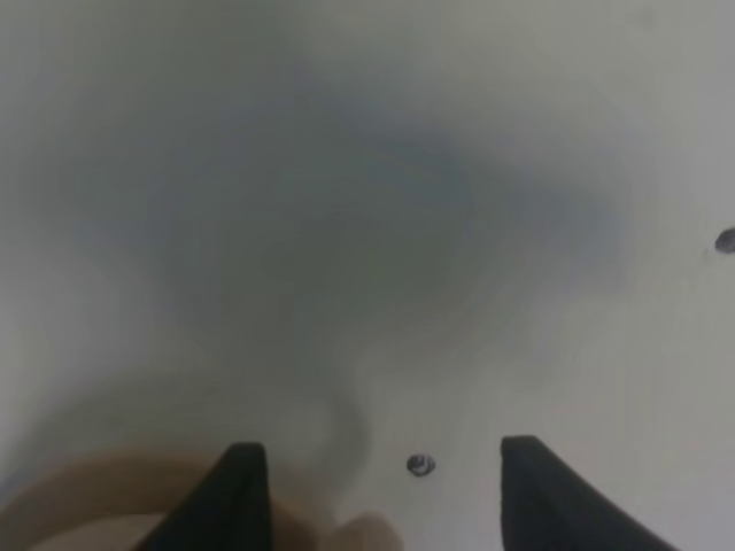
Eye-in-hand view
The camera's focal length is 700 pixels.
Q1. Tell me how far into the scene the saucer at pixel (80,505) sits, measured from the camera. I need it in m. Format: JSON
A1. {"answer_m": 0.181}

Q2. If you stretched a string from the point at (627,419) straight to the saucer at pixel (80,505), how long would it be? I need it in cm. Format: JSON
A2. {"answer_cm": 14.0}

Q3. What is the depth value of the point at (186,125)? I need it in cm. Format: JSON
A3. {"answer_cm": 17.9}

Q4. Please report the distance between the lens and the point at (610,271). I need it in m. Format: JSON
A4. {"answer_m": 0.175}

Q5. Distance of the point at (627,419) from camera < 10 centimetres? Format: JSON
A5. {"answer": false}

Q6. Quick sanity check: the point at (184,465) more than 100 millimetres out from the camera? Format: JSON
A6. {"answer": true}

